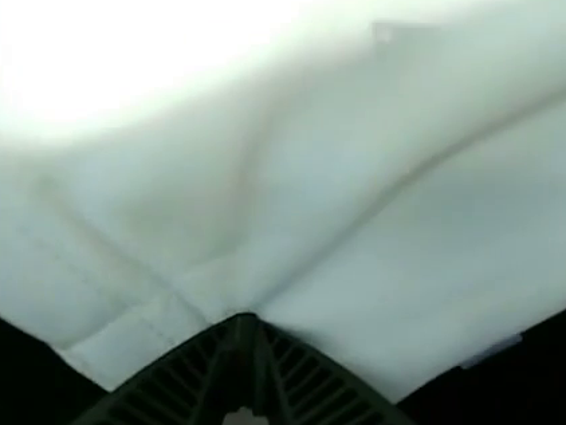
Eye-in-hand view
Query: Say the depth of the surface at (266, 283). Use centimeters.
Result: 14.3
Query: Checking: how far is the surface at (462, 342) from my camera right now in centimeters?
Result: 15.1
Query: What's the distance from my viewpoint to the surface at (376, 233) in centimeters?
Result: 14.2
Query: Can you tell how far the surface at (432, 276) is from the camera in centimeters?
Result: 14.6
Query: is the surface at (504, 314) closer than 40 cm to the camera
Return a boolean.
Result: true
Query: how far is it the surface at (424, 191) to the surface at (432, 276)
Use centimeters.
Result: 2.2
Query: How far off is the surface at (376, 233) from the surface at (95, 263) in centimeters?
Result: 6.4
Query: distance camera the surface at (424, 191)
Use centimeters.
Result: 14.0
